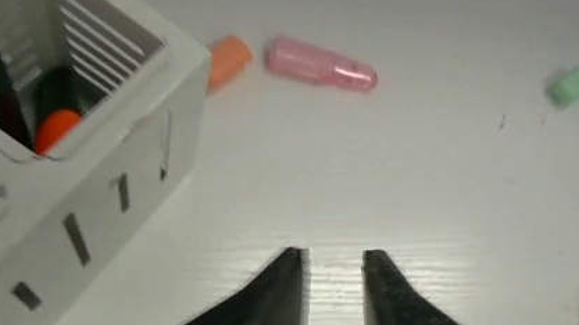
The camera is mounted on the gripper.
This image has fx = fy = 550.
width of the pink marker @ x=293, y=59 = 2.6 centimetres
the pink marker @ x=293, y=59 size along longest axis = 8.7 centimetres
measured depth of the pink marker @ x=293, y=59 = 39.9 centimetres
